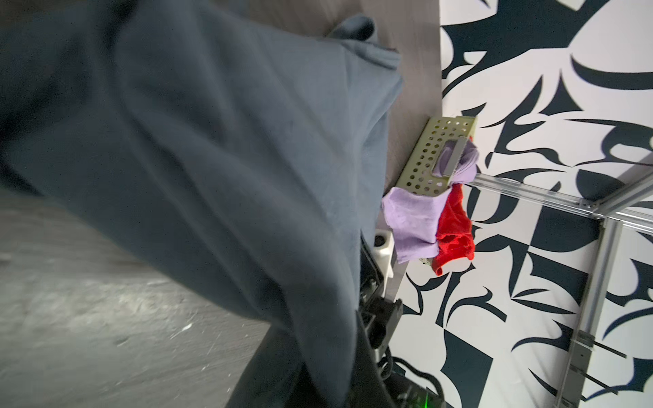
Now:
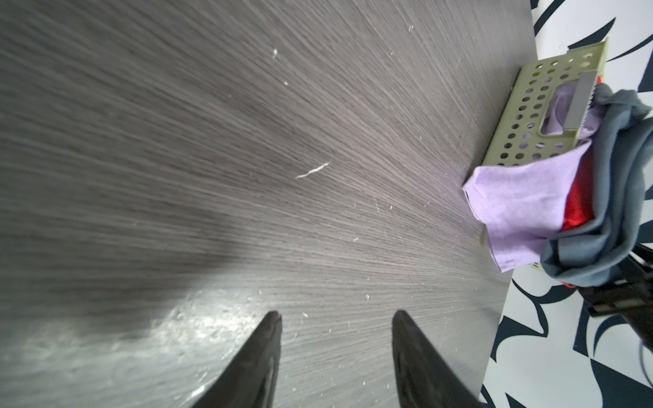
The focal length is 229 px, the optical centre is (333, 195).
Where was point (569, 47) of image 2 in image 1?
[461, 112]
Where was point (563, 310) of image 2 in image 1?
[434, 295]
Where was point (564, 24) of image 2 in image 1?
[459, 96]
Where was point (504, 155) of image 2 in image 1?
[409, 183]
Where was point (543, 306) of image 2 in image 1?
[422, 293]
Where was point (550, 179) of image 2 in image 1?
[430, 207]
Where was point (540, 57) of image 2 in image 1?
[443, 114]
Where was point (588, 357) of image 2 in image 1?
[442, 328]
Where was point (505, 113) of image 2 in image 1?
[414, 152]
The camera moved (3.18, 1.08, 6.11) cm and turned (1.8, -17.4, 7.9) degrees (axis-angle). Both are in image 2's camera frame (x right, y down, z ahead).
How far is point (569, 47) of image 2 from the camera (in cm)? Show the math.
Same point in image 1: (461, 112)
Lens distortion: small, but non-square pixels can throw off triangulation
Depth ≈ 40.3 cm
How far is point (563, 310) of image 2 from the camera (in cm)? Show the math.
Same point in image 1: (434, 295)
Lens distortion: small, but non-square pixels can throw off triangulation
Depth ≈ 54.5 cm
